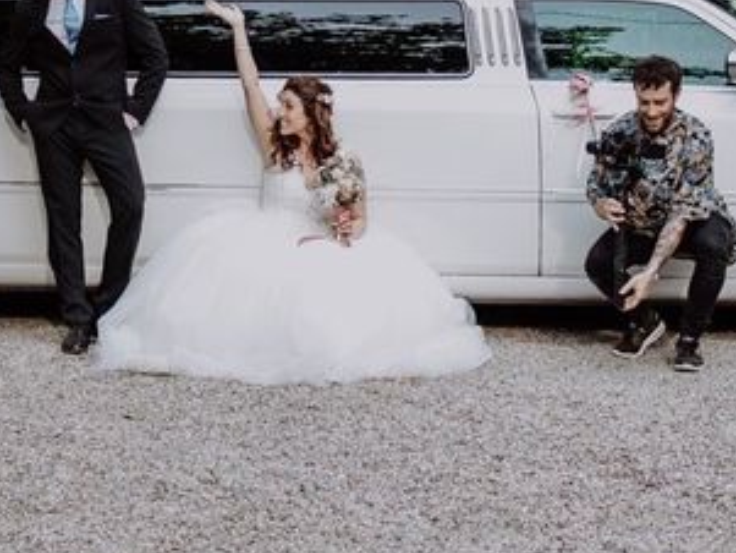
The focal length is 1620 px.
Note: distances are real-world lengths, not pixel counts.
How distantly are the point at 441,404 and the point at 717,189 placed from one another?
5.90 feet

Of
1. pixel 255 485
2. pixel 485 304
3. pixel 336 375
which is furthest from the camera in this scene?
pixel 485 304

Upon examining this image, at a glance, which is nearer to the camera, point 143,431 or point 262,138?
point 143,431

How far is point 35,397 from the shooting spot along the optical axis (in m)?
6.14

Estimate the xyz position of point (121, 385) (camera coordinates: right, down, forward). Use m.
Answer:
(-0.97, 0.42, 6.36)

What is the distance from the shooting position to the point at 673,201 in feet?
22.1

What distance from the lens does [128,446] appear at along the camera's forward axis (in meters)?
5.46

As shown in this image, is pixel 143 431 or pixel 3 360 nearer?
pixel 143 431

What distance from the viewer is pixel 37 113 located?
7.06 m

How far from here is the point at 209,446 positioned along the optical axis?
548 centimetres

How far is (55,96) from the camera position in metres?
7.09

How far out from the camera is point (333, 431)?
18.7 ft

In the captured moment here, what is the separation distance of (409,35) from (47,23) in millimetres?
1635

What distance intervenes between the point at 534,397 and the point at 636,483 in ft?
3.70

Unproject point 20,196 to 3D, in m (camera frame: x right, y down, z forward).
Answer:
(-1.60, -0.36, 7.39)

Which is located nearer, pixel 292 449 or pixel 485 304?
pixel 292 449

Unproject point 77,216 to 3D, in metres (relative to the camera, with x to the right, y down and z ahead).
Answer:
(-1.29, -0.26, 7.12)

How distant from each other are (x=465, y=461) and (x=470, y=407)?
0.74 m

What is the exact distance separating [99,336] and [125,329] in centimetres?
20

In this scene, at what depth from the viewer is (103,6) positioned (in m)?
7.08

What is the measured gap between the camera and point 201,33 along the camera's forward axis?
24.2 ft

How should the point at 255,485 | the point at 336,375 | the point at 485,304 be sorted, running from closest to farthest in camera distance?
the point at 255,485 < the point at 336,375 < the point at 485,304

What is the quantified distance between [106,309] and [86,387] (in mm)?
959
